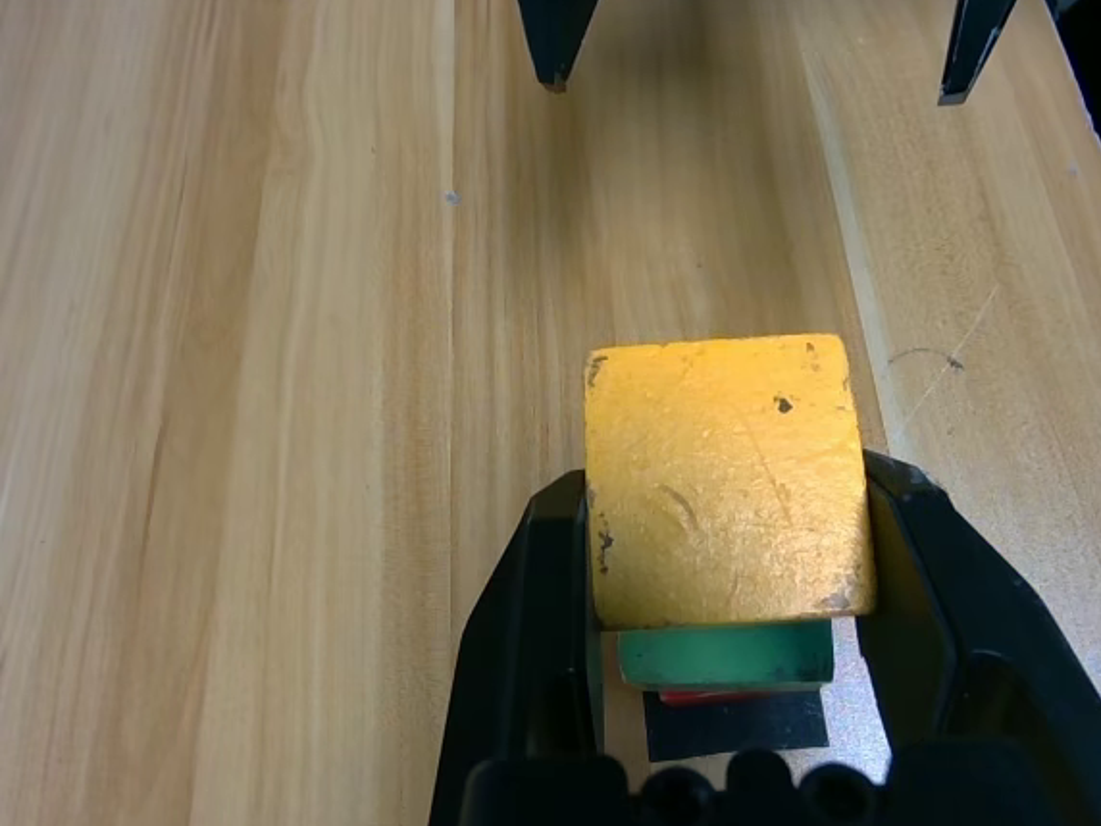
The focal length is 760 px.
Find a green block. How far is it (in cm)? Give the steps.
Location: (780, 655)
Edge pixels: (620, 658), (832, 654)
Size in the image = sqrt((832 - 620)**2 + (658 - 654)**2) = 212 px
Physical size ~ 3.3 cm
Distance from the camera = focal length * physical size / size in the image = 760 * 3.3 / 212 = 11.8 cm
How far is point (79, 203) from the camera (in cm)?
27.9
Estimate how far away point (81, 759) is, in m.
0.217
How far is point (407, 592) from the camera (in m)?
0.227
